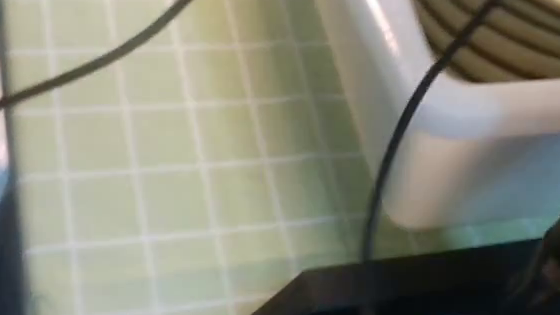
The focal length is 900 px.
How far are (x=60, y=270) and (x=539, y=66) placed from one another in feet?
0.912

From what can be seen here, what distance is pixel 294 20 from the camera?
25.20 inches

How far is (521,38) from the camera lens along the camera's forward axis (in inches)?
18.42

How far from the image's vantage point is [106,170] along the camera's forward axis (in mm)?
545

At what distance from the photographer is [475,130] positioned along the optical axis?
0.423 m

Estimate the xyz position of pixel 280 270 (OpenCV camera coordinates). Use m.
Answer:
(0.000, 0.065, 0.518)

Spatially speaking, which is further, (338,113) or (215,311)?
(338,113)

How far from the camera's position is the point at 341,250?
0.531 meters

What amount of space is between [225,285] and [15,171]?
0.457 feet

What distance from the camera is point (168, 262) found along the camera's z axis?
513mm

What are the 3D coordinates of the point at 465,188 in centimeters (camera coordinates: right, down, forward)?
(10.5, 1.7, 50.6)

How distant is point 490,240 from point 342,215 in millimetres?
93

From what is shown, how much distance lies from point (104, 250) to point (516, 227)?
0.248m

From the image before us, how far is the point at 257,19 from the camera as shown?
636mm

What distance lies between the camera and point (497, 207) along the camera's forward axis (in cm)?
53.4

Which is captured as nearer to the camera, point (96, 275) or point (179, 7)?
point (96, 275)

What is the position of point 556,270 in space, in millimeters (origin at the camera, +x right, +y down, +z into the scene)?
(116, 47, 371)

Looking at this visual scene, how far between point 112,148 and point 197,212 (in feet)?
0.216

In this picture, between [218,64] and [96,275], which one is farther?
[218,64]

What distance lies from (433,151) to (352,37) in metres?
0.093

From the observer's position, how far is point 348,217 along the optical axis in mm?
546
